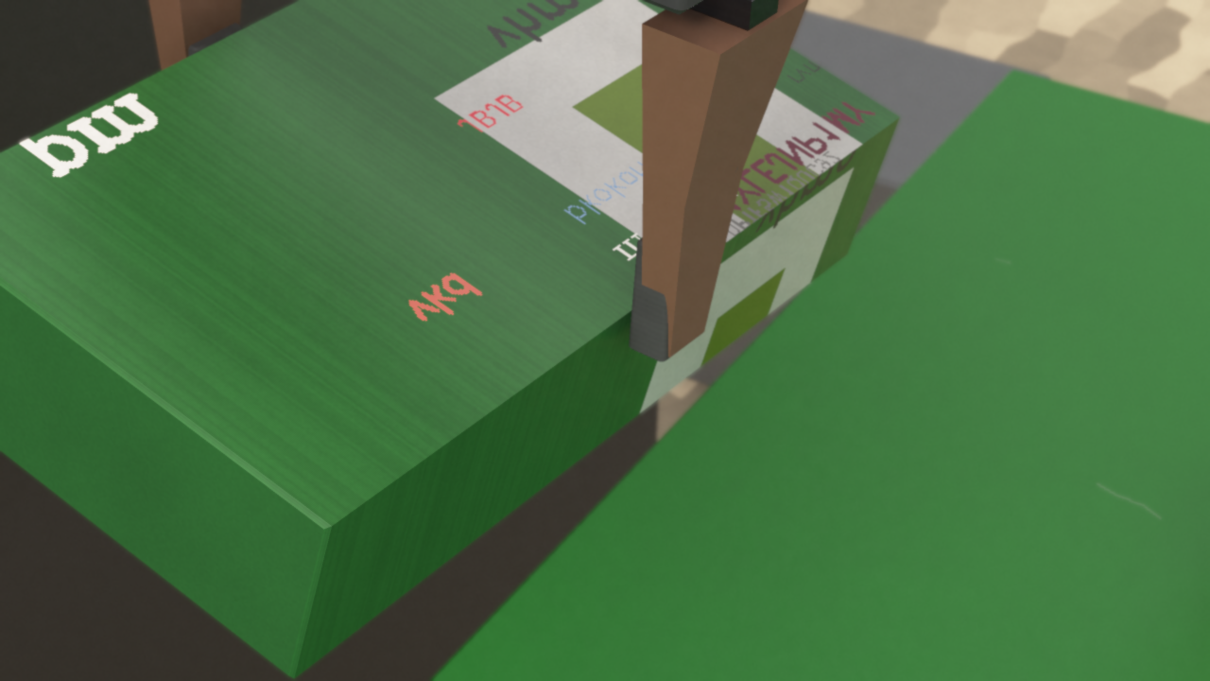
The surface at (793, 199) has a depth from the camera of 51.4 cm.
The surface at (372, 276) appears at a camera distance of 46.7 cm.
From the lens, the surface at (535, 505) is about 120.9 cm away.
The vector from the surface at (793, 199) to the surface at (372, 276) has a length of 9.0 cm.
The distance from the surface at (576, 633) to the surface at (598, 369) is 33.3 cm.
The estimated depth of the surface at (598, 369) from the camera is 48.0 cm.
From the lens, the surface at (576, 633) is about 80.3 cm away.
